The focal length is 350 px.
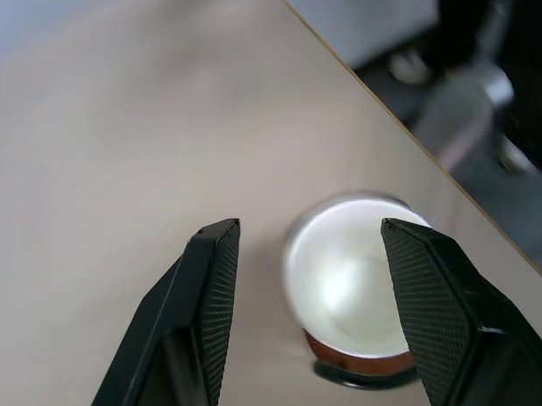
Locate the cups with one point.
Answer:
[357,288]

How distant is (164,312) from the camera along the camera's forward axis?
0.063 m

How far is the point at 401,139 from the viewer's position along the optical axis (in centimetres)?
30.4

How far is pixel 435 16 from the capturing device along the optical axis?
918mm

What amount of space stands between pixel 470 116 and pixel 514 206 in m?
0.660

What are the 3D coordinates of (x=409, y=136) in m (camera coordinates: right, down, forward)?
(0.122, -0.059, 0.303)

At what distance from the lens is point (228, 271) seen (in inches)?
3.18

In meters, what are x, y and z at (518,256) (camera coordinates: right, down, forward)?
(0.179, 0.039, 0.246)

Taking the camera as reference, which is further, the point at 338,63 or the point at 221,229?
the point at 338,63

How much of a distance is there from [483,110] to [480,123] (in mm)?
16

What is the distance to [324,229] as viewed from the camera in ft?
0.640

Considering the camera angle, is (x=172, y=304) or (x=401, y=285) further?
(x=401, y=285)

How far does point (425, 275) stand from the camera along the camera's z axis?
0.075 metres

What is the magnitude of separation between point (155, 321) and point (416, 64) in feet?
3.879

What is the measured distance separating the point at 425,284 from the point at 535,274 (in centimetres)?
22.6

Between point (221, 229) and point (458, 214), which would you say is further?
point (458, 214)

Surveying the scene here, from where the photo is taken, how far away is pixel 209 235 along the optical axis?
0.082m

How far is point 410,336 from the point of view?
3.22 inches
